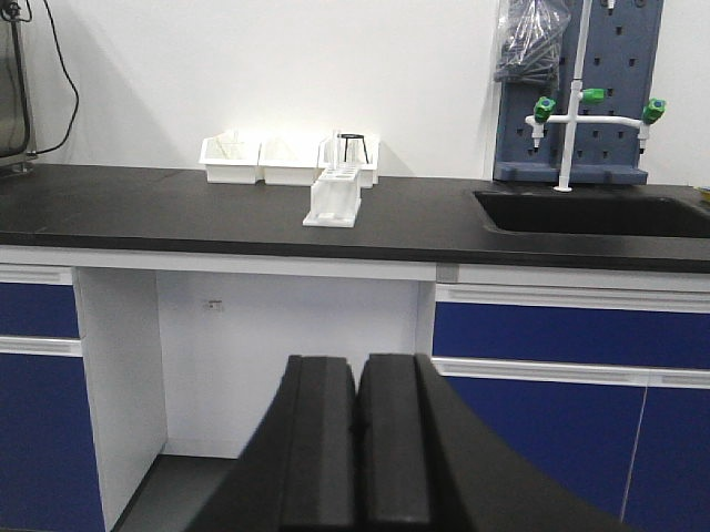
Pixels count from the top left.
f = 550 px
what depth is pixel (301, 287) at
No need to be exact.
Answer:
1.3m.
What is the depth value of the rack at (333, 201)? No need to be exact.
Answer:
1.1m.
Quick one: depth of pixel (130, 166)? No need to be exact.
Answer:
1.7m.
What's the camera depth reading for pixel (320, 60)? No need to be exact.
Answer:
1.6m.
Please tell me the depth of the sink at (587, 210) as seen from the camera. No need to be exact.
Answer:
1.4m.
